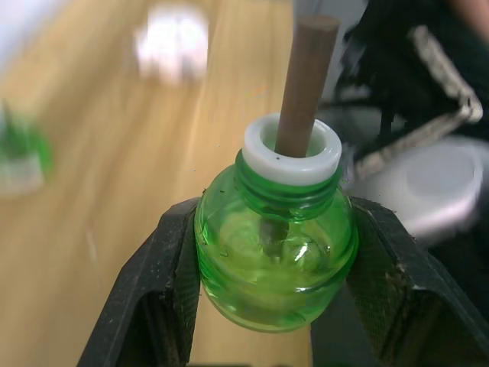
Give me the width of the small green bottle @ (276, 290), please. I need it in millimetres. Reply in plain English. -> Best guess: 40 millimetres.
